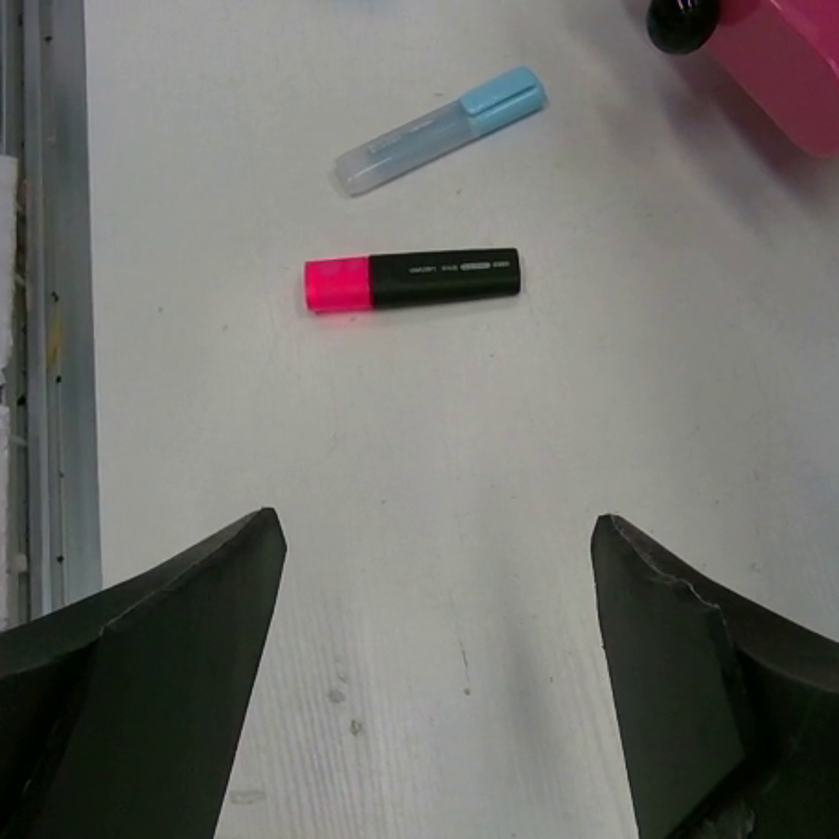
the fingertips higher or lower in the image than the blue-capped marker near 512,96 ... Lower
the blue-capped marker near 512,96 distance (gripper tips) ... 30 cm
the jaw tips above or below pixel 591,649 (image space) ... Above
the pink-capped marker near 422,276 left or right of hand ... Left
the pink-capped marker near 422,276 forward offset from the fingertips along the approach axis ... 20 cm
